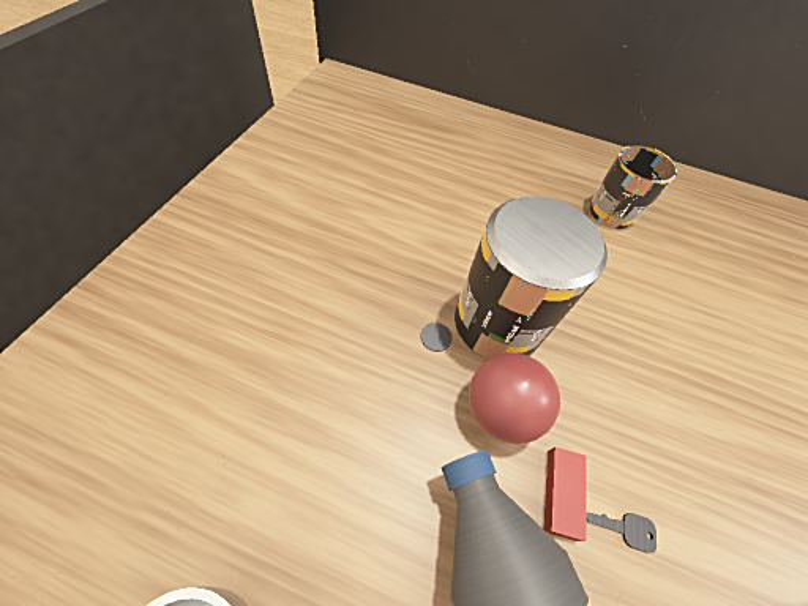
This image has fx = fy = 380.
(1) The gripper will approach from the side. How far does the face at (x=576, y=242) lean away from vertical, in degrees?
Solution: 90 deg
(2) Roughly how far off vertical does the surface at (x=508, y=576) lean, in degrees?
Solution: 59 deg
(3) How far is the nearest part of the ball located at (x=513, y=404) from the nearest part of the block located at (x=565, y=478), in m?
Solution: 0.015m
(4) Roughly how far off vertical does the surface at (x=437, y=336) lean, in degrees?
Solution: 90 deg
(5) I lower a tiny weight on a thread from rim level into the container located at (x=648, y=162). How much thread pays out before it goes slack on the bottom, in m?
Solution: 0.061m
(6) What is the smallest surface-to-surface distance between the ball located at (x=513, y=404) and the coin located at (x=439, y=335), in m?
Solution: 0.037m
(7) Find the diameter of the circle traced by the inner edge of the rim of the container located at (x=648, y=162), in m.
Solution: 0.049m
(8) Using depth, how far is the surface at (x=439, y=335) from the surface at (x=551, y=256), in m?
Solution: 0.118m
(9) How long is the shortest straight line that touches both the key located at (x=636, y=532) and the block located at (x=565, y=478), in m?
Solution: 0.004m
